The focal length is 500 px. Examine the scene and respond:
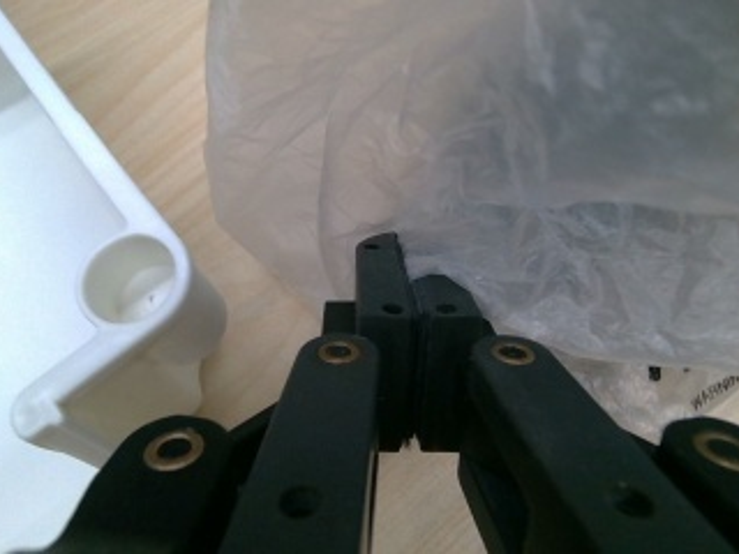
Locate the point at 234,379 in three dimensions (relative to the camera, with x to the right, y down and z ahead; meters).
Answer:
(-0.042, 0.032, 0.154)

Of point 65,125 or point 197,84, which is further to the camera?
point 197,84

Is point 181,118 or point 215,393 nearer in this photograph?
point 215,393

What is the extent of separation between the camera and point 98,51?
209 millimetres

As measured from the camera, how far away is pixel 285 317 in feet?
0.53

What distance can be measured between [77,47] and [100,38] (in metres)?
0.01

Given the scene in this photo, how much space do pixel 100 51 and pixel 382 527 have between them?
0.21 meters

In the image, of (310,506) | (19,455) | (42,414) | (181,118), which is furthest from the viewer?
(181,118)

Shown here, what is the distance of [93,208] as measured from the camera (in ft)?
0.59

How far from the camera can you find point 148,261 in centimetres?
8.7

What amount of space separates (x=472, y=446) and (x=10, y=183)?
0.19 m

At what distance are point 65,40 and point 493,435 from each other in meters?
0.24

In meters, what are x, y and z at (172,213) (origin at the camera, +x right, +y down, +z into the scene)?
(-0.070, -0.023, 0.177)

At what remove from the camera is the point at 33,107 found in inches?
7.74

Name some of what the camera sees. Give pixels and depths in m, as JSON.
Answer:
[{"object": "white rectangular plastic tub", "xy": [47, 278], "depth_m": 0.169}]

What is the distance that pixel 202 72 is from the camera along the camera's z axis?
7.95 inches

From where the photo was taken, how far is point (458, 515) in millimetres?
138

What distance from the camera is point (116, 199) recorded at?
8.7cm
